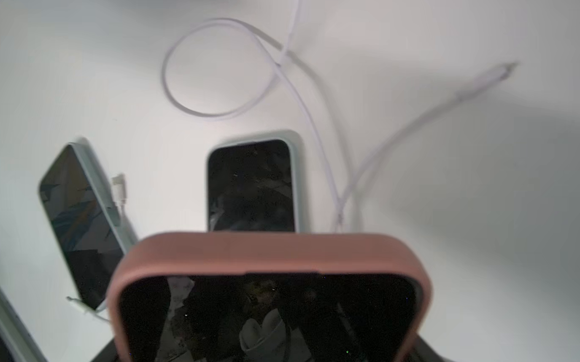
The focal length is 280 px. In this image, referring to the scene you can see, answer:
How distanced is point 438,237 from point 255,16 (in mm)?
203

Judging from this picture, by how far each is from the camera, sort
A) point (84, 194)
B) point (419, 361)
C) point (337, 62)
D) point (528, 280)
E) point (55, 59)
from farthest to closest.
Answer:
1. point (55, 59)
2. point (84, 194)
3. point (337, 62)
4. point (528, 280)
5. point (419, 361)

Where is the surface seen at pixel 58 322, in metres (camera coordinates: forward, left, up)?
(0.270, 0.230, -0.131)

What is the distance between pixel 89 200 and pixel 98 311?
94mm

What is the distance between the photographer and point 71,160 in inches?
10.46

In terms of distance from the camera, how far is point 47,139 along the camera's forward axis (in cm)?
29.5

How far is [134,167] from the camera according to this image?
25.5 centimetres

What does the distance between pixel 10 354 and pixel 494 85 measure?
475 mm

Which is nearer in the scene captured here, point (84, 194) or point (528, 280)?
point (528, 280)

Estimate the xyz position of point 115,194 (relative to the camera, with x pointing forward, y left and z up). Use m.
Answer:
(0.253, 0.164, -0.012)

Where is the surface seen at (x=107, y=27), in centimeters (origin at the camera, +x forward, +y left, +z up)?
(27.9, 19.6, 15.4)

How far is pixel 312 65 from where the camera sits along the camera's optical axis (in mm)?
210

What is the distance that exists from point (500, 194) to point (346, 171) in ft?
0.279

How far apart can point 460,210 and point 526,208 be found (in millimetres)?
31

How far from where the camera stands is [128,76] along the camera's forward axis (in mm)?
265

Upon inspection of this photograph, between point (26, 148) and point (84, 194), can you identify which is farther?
point (26, 148)

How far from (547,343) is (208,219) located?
0.681 ft

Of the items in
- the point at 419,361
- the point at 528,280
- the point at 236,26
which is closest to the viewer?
the point at 419,361

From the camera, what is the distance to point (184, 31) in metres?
0.248

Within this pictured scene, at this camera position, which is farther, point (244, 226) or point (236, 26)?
point (236, 26)

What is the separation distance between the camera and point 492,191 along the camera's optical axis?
0.175 m

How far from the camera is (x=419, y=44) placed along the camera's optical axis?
0.624 feet

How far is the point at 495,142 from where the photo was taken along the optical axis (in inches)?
6.91
